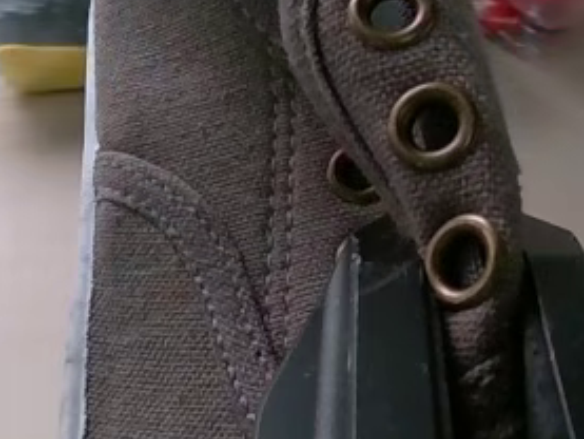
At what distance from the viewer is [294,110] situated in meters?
0.11

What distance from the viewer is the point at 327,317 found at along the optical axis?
0.239 feet

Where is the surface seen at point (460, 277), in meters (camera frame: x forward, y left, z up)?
(0.076, -0.016, -0.005)

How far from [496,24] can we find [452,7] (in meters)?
0.37

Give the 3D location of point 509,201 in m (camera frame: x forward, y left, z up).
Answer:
(0.076, -0.020, 0.002)

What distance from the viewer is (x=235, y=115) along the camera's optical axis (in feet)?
0.36

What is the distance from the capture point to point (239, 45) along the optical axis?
112mm

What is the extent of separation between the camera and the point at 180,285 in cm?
10.5

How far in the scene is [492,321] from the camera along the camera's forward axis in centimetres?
7.2

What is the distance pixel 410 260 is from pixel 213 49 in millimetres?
50

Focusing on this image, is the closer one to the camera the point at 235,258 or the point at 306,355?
the point at 306,355

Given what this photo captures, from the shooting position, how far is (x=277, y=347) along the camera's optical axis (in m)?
0.10

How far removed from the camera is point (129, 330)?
0.345ft

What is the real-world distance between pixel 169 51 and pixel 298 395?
6.5 cm

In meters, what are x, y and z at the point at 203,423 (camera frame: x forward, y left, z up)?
(0.099, 0.010, -0.024)

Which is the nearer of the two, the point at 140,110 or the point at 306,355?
the point at 306,355

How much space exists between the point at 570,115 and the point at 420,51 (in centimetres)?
34.0

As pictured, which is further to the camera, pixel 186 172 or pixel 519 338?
pixel 186 172

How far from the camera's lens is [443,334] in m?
0.07

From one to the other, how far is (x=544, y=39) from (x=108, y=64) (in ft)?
1.20

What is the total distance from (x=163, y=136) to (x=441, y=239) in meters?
0.05
